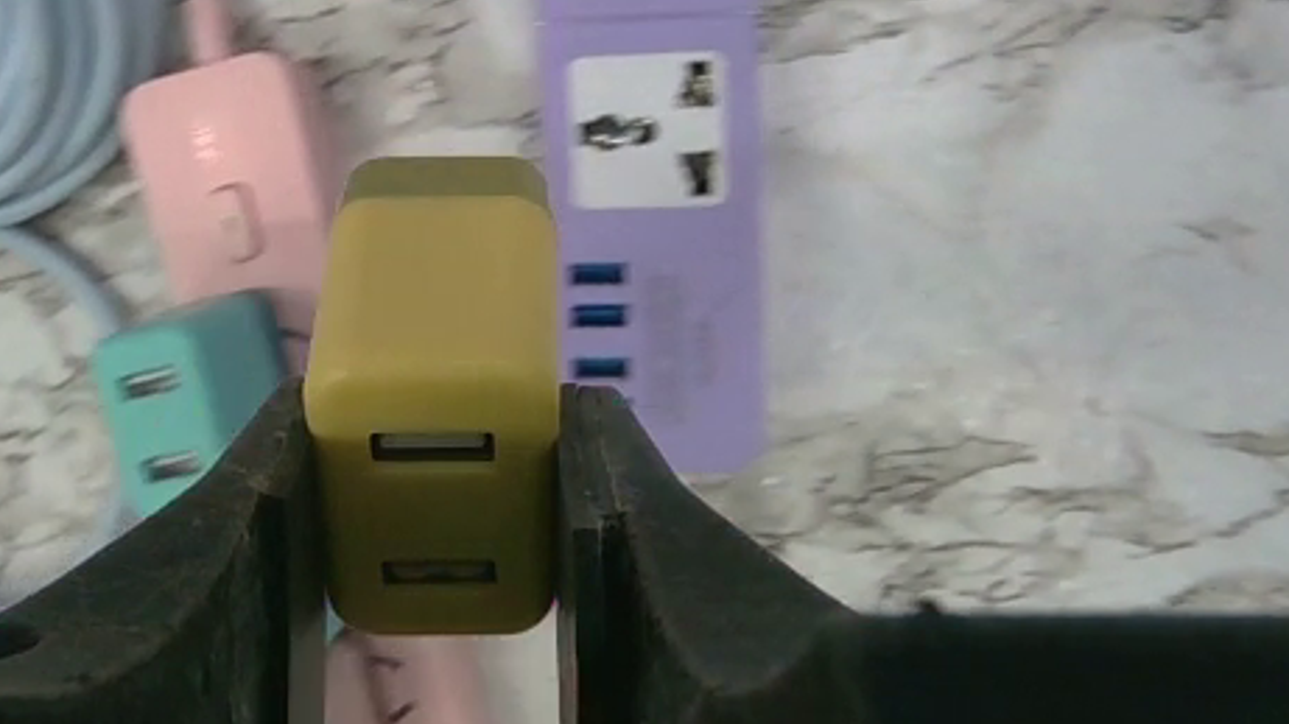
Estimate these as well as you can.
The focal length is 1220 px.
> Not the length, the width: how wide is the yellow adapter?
25 millimeters
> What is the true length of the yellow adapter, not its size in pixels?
56 millimeters
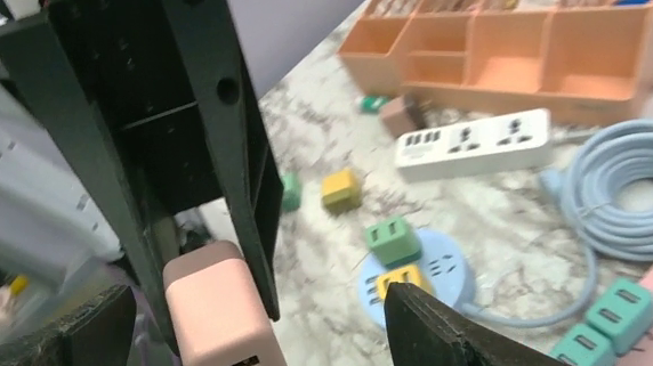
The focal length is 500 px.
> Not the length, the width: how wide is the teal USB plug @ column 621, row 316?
41 millimeters
